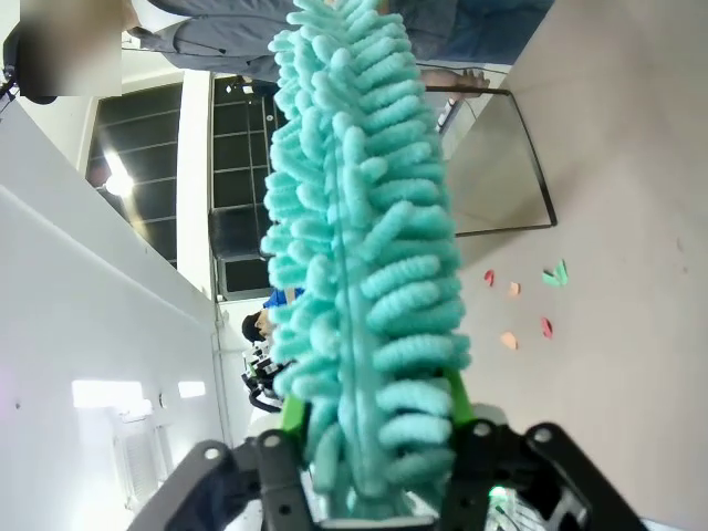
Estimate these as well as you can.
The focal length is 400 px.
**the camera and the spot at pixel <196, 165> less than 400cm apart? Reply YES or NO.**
NO.

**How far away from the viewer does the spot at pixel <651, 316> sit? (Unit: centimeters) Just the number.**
31.6

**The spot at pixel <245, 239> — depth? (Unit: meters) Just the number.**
5.859

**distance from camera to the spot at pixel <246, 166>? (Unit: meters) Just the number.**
6.020

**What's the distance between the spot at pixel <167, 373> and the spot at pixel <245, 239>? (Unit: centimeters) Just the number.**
273.2

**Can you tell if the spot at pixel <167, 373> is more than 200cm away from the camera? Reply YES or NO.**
YES.

